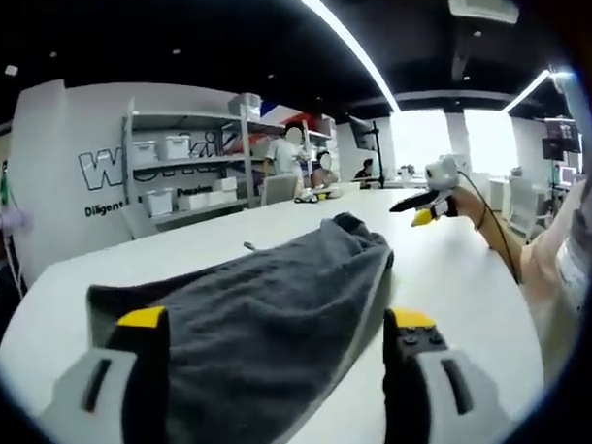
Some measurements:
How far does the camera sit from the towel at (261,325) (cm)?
The depth is 21.8 cm.
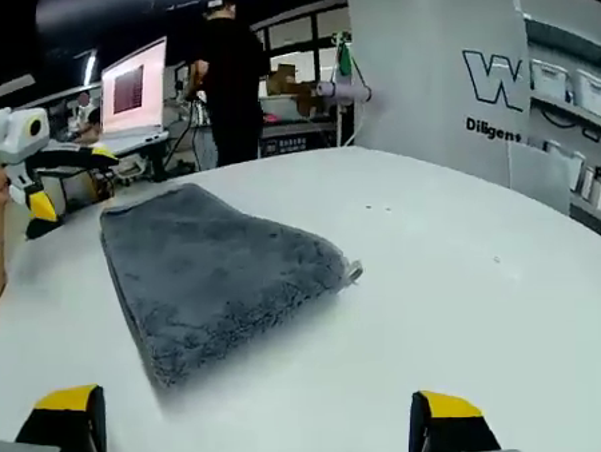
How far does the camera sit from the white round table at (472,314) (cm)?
The depth is 23.4 cm.
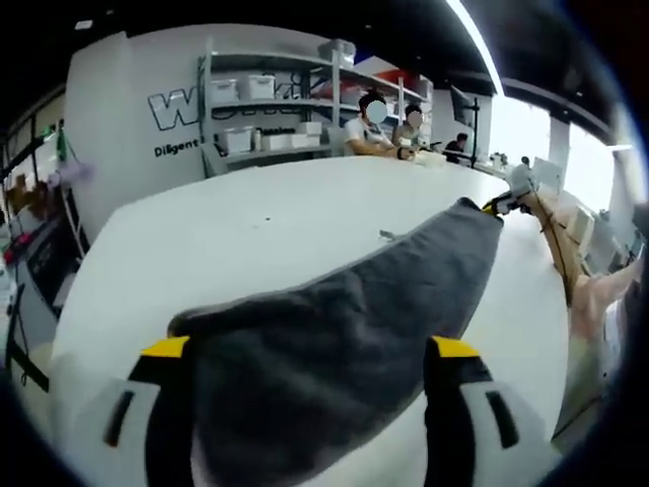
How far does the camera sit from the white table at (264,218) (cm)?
The depth is 42.9 cm.
